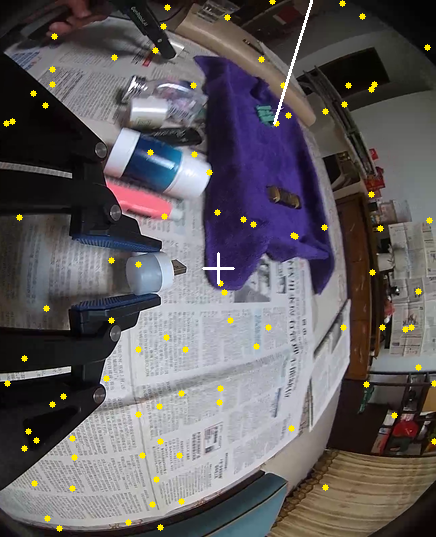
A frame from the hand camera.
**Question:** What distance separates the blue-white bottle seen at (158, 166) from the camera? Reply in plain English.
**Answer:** In camera coordinates, the blue-white bottle seen at (158, 166) has a depth of 12.4 cm.

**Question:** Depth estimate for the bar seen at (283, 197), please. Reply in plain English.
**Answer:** The bar seen at (283, 197) appears at a camera distance of 25.0 cm.

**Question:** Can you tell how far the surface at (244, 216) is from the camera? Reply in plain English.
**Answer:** The image puts the surface at (244, 216) at a depth of 16.1 cm.

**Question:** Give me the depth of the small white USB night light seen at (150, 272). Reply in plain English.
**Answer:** Relative to the camera, the small white USB night light seen at (150, 272) sits at a depth of 10.6 cm.

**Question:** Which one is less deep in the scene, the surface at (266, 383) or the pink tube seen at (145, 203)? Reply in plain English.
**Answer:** In this photo, of the surface at (266, 383) and the pink tube seen at (145, 203), the one closer to the camera is the pink tube seen at (145, 203).

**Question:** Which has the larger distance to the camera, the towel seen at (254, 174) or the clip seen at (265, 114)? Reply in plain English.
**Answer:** When the towel seen at (254, 174) and the clip seen at (265, 114) are compared by camera distance, the farther is the clip.

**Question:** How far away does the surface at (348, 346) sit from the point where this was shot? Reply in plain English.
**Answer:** The distance between the lens and the surface at (348, 346) is 44.3 cm.

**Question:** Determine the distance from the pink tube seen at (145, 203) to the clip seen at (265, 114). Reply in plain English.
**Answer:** The Euclidean distance from the pink tube seen at (145, 203) to the clip seen at (265, 114) measures 29.9 cm.

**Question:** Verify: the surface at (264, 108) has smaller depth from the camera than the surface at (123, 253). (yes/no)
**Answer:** no

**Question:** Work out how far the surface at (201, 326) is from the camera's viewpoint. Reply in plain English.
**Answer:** The surface at (201, 326) is at a depth of 16.7 cm.

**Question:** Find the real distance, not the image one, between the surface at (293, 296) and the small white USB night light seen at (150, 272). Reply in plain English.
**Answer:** Taking depth into account, the surface at (293, 296) and the small white USB night light seen at (150, 272) are 21.8 cm apart.

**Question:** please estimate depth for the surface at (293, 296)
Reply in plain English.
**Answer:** The surface at (293, 296) appears at a camera distance of 26.2 cm.

